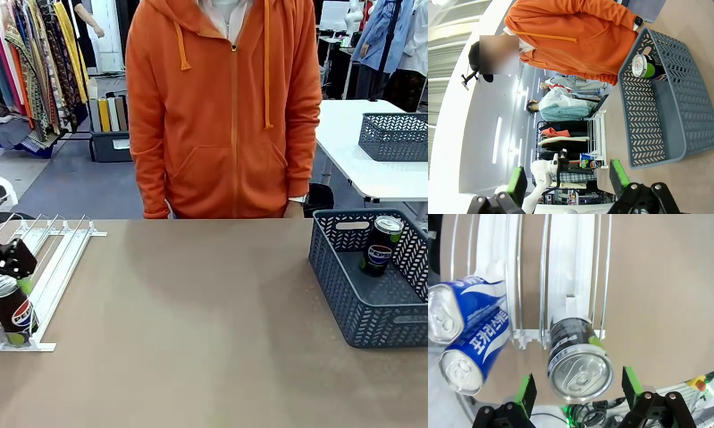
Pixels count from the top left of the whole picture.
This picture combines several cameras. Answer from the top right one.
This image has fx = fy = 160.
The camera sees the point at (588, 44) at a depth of 0.684 m.
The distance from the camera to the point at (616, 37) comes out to 0.666 m.
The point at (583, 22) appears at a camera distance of 0.640 m.
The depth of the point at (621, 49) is 0.695 m.
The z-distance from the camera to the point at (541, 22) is 0.639 m.
